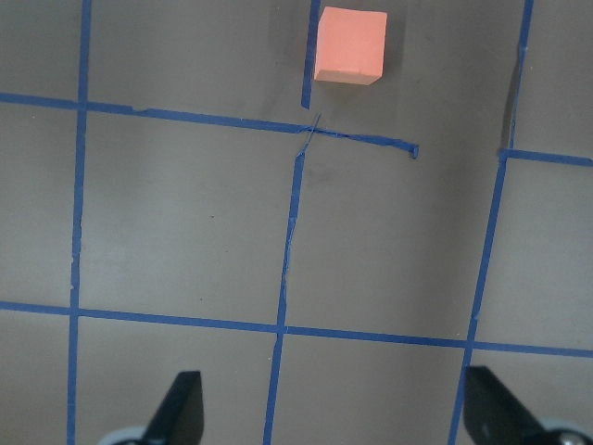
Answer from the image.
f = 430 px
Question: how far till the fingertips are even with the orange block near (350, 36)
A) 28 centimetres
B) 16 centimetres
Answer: A

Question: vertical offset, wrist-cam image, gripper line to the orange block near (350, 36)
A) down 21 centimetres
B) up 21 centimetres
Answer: B

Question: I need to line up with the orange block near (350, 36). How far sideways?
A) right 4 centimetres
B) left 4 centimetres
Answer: A

